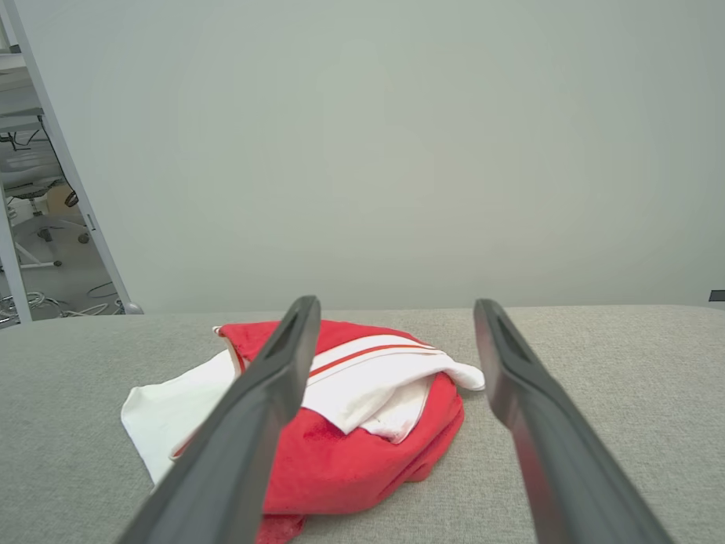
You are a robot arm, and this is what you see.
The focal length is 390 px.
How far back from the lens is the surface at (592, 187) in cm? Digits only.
54.4
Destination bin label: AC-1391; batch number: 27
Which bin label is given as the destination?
The destination bin label is AC-1391.
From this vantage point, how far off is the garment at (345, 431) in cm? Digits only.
24.6
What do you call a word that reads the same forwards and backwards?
A palindrome
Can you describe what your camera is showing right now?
A crumpled red and white piece of fabric lies on a grey surface between two gripper fingers, with a pale panel behind it and part of an office chair visible at the left.
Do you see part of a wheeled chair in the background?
Yes, part of a wheeled chair is visible at the left.
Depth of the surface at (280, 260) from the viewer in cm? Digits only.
74.4
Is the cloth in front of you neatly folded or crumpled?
Crumpled in a heap
